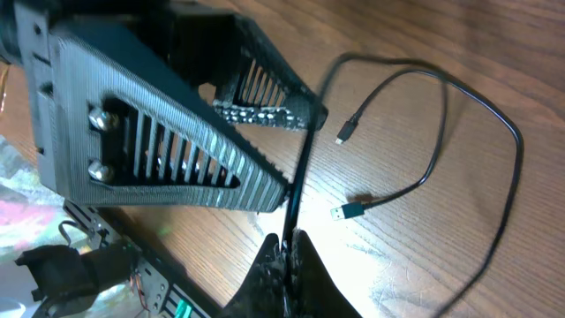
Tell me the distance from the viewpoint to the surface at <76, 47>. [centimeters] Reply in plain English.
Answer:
The surface at <76, 47> is at a depth of 7.9 cm.
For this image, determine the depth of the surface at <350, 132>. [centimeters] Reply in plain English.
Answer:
The range from the camera to the surface at <350, 132> is 31.8 cm.
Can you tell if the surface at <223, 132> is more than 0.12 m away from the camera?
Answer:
No.
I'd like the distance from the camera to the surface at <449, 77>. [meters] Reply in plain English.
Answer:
From the viewpoint of this photo, the surface at <449, 77> is 0.273 m away.
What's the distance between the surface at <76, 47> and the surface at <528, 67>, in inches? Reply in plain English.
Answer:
The estimated distance from the surface at <528, 67> to the surface at <76, 47> is 12.7 in.
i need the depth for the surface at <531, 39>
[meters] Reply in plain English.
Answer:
The surface at <531, 39> is at a depth of 0.244 m.
